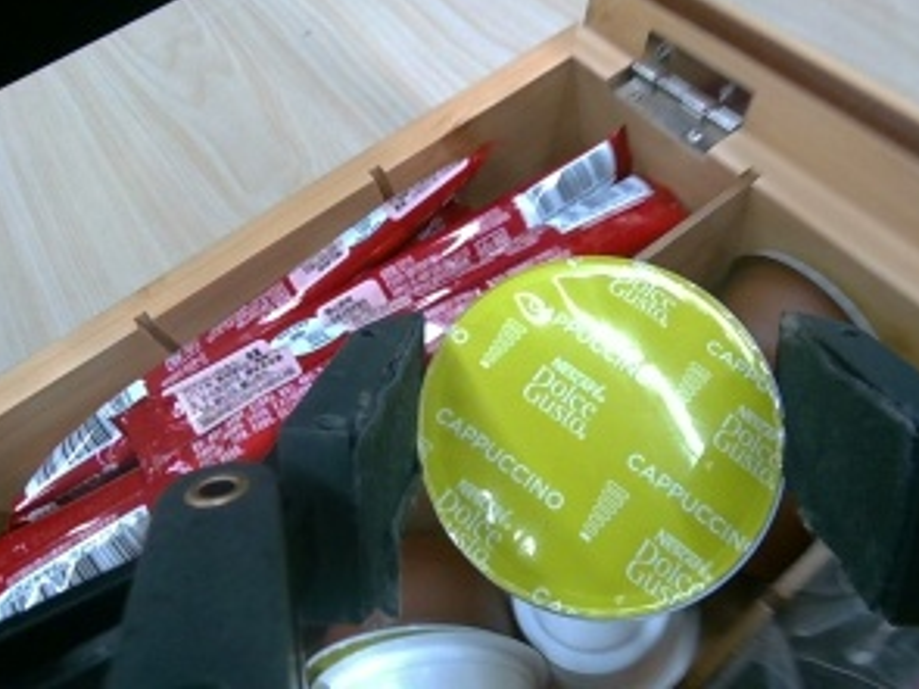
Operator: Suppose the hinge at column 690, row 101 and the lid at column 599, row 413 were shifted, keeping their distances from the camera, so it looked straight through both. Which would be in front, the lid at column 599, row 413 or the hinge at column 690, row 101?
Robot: the lid
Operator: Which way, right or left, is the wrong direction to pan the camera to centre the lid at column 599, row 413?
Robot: left
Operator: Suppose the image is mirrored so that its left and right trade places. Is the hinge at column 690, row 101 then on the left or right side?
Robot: left
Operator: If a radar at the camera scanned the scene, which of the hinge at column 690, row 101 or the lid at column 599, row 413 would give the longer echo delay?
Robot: the hinge
